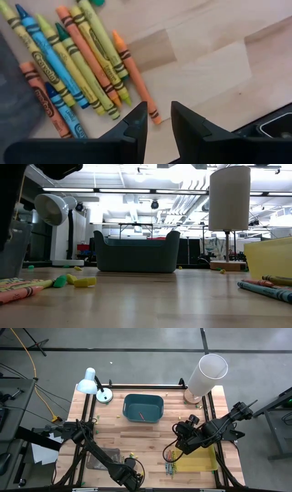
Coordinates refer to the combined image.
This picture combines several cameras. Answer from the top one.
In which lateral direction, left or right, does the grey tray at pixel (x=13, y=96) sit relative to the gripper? Left.
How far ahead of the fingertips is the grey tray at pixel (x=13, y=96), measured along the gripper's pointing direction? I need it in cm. 1.4 centimetres.
